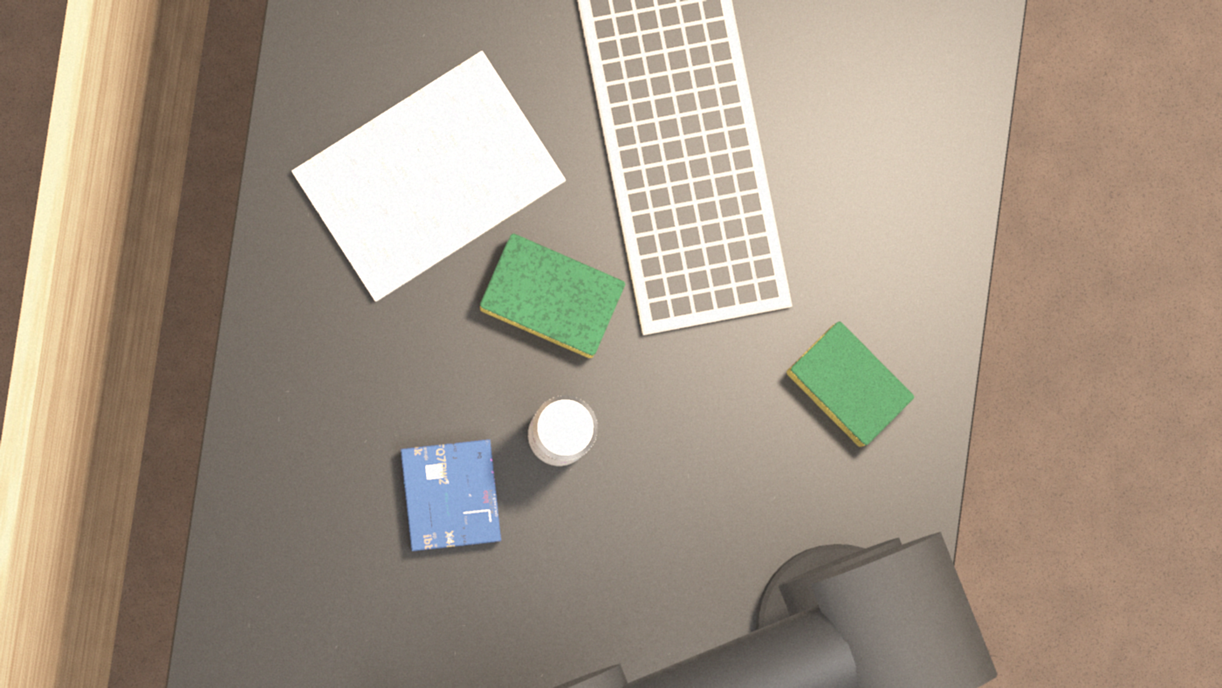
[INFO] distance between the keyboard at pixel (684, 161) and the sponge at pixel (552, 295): 0.17 m.
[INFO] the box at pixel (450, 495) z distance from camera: 2.83 m.
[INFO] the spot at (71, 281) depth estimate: 2.79 m.
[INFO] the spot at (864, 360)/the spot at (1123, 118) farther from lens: The spot at (1123, 118).
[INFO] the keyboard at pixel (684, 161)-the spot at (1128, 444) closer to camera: The keyboard at pixel (684, 161).
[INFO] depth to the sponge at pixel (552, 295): 2.83 m.
